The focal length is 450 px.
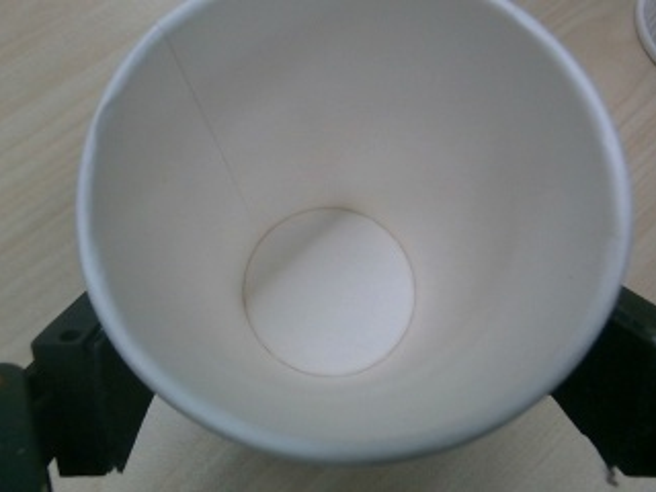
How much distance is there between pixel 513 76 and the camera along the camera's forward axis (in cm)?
7.4

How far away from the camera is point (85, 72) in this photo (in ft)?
0.571

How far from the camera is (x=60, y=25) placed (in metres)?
0.180

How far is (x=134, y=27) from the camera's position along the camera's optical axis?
182 millimetres

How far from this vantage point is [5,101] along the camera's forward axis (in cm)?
16.8

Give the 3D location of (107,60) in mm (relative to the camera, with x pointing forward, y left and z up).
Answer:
(176, 90, 76)

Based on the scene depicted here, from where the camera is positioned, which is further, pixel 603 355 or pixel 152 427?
pixel 152 427

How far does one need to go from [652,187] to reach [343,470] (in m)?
0.148

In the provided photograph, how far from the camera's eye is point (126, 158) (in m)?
0.070

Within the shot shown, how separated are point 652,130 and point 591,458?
0.122 metres

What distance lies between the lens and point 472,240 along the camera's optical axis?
9.6cm

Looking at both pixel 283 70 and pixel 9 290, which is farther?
pixel 9 290

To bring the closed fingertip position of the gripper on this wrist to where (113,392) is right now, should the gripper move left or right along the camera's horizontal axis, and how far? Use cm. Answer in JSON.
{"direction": "left", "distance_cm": 3.6}

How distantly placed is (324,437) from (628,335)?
48mm

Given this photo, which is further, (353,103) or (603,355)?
(353,103)

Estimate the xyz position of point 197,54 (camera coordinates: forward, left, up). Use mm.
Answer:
(75, 23, 33)

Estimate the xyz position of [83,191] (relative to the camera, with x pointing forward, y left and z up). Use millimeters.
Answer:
(62, 36, 8)

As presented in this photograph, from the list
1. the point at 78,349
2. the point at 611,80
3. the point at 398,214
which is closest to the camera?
the point at 78,349

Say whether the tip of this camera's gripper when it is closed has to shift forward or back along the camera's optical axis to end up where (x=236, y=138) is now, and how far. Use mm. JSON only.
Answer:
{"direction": "back", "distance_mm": 20}

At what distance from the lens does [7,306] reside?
0.477ft

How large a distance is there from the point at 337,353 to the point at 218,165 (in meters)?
0.079

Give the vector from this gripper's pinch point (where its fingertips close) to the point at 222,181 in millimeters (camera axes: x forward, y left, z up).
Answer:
(-16, 26, 22)

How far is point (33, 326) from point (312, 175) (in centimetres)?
10.7

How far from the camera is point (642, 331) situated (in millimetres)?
68

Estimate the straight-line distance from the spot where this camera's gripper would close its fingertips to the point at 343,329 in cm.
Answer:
4.0

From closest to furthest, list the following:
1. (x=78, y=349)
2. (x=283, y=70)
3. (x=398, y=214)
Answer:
(x=78, y=349), (x=283, y=70), (x=398, y=214)
